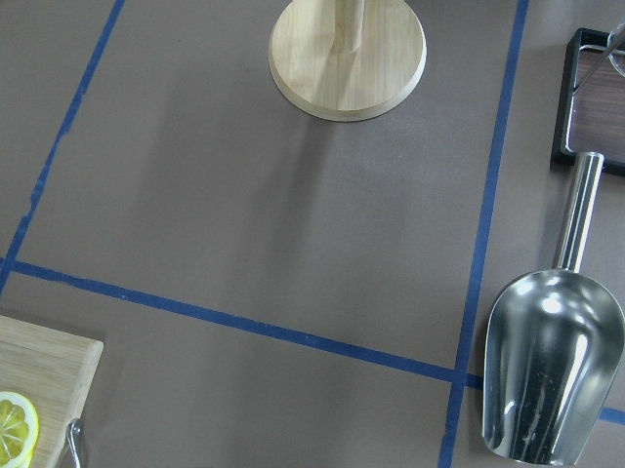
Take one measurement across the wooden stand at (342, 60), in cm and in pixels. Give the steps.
Real size ≈ 14.6 cm
Opposite edges: (270, 60), (424, 60)
Size in the image = 424 - 270 = 154 px
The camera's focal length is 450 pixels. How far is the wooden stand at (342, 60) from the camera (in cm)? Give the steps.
Distance from the camera = focal length · real size / size in the image = 450 · 14.6 / 154 = 42.7 cm
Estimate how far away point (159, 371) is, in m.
0.374
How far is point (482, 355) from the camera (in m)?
0.366
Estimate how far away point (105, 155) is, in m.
0.425
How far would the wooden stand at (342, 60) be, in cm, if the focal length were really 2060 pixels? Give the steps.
Distance from the camera = focal length · real size / size in the image = 2060 · 14.6 / 154 = 195.3 cm
